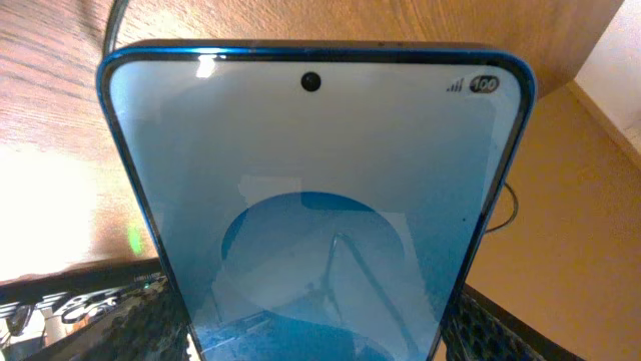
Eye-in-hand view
I'd like the distance from the camera to the spot at x=474, y=21. 306 millimeters
How far is the spot at x=120, y=346 away from the spot at x=179, y=208? 28 millimeters
How far into the scene is the spot at x=240, y=25, counting from the camera? 193 millimeters
Depth of the spot at x=306, y=138 from the viewer? 61 millimeters
For this image, determine the depth of the spot at x=407, y=299. 84 millimeters
